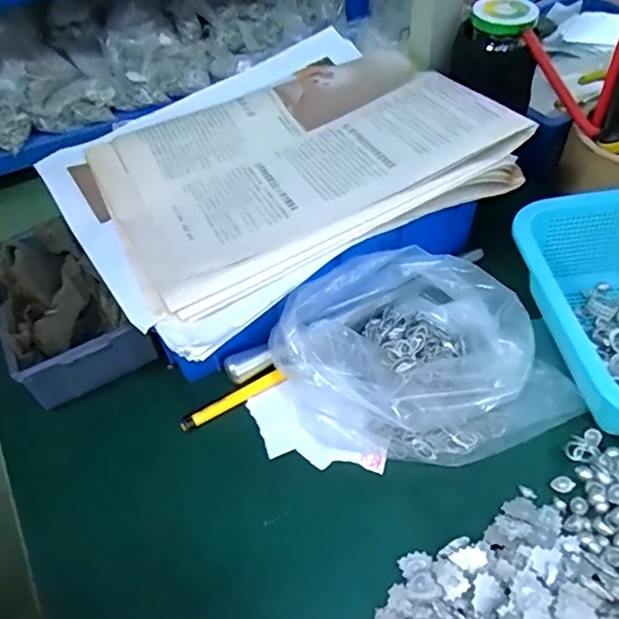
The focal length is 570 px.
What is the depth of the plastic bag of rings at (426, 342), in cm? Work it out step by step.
Opposite edges: (300, 417), (526, 312)
Real size ≈ 17.0 cm
Size in pixels = √((526 − 300)² + (417 − 312)²) = 249 px
Depth = focal length × real size ÷ size in pixels = 570 × 17.0 ÷ 249 = 38.9 cm
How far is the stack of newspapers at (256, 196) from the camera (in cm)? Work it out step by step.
Opposite edges: (129, 320), (512, 111)
Real size ≈ 32.2 cm
Size in pixels = √((512 − 129)² + (320 − 111)²) = 436 px
Depth = focal length × real size ÷ size in pixels = 570 × 32.2 ÷ 436 = 42.1 cm
